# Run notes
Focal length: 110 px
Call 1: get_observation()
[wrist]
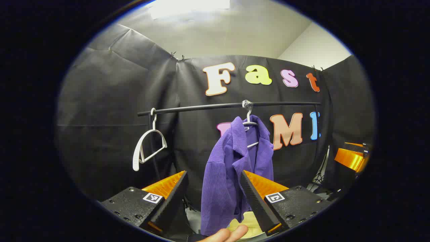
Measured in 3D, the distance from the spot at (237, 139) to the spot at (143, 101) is 497 mm.
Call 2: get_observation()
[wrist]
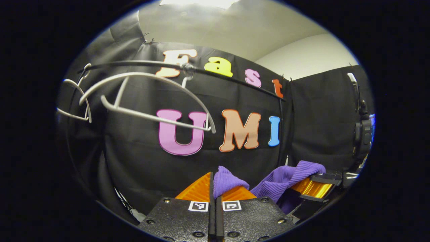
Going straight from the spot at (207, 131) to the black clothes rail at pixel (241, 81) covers 398 mm.
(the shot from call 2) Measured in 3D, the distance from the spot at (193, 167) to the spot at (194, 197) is 554 mm.
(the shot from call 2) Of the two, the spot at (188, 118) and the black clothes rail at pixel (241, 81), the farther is the spot at (188, 118).
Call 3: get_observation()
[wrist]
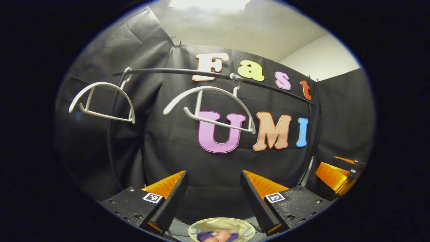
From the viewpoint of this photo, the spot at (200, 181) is 576 mm away.
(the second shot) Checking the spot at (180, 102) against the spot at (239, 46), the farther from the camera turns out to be the spot at (239, 46).
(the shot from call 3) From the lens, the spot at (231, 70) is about 690 mm away.
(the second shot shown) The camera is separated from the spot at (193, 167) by 577 mm.
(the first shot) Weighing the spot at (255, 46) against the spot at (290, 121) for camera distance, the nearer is the spot at (290, 121).
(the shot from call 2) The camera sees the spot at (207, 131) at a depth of 624 mm.
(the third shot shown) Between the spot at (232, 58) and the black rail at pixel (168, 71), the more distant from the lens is the spot at (232, 58).
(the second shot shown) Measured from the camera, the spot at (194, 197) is 78 mm away.
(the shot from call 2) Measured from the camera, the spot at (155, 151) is 508 mm away.
